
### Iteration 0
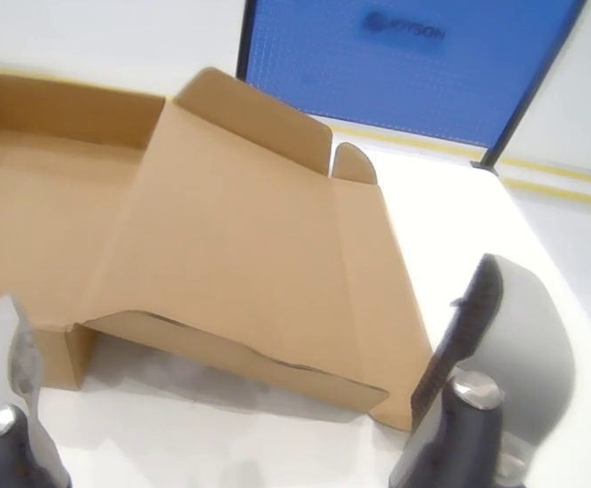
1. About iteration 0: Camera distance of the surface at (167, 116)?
0.43 metres

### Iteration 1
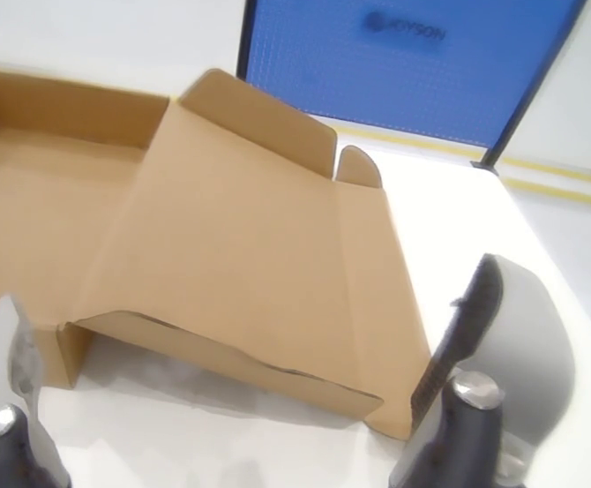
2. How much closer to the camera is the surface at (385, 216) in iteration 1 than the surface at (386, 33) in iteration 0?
1.73 metres
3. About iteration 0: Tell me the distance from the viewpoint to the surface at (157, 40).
2.18 metres

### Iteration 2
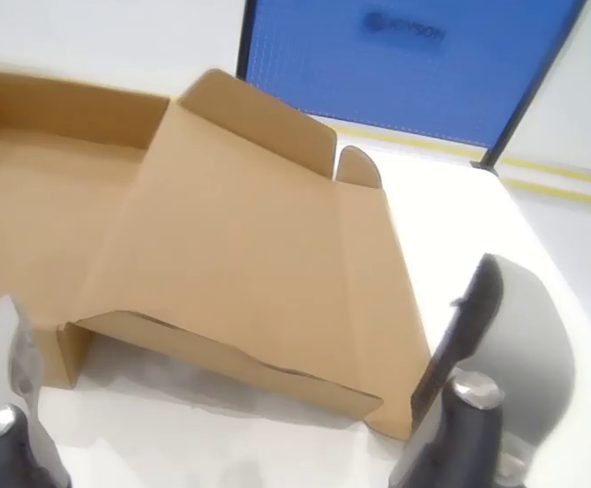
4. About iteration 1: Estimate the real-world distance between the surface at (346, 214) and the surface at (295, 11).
1.97 metres
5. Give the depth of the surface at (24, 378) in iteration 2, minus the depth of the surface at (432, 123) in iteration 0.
-2.50 metres
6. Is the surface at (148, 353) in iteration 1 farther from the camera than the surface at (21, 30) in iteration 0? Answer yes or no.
no
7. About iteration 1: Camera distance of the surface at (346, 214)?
0.48 metres
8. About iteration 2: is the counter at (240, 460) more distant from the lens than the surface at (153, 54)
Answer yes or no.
no
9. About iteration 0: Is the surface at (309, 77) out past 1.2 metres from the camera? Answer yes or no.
yes
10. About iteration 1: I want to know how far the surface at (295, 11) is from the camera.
2.12 metres
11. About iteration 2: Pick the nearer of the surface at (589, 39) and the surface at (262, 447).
the surface at (262, 447)
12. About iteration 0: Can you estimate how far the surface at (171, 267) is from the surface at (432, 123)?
2.55 metres
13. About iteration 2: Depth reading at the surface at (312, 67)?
2.31 metres
